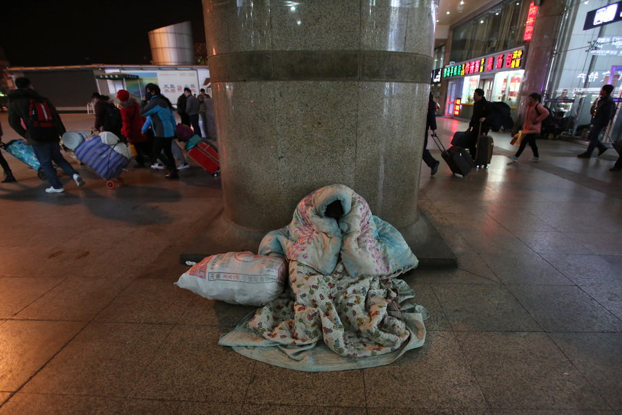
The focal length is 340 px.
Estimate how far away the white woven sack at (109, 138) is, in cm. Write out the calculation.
Edges: (98, 134), (119, 141)
Physical span ≈ 39.5 cm
Span in pixels = √((119 - 98)² + (141 - 134)²) = 22 px
Distance = focal length × physical span / span in pixels = 340 × 39.5 / 22 = 610.5 cm
